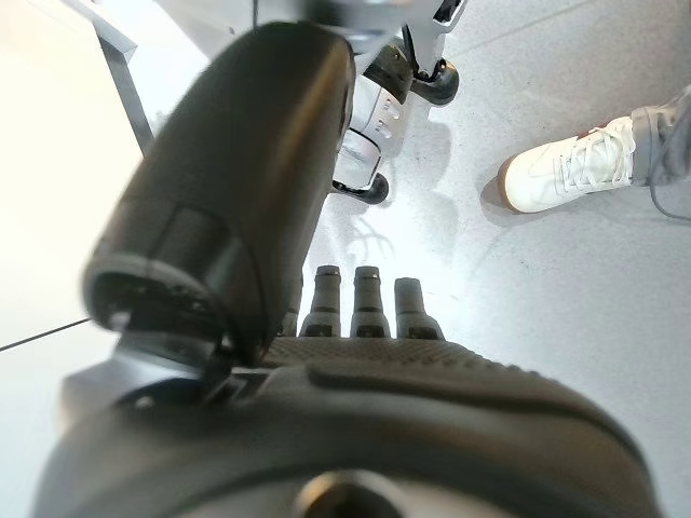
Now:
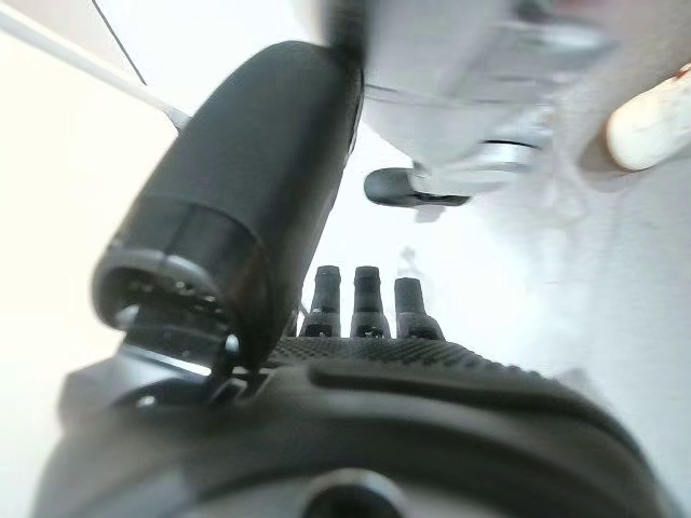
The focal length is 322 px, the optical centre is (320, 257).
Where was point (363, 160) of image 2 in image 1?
hidden
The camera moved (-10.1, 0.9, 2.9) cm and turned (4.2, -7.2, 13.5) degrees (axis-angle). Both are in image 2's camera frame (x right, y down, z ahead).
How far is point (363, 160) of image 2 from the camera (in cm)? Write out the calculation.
Same point in image 1: hidden, so can't triangulate
Depth ≈ 73.3 cm
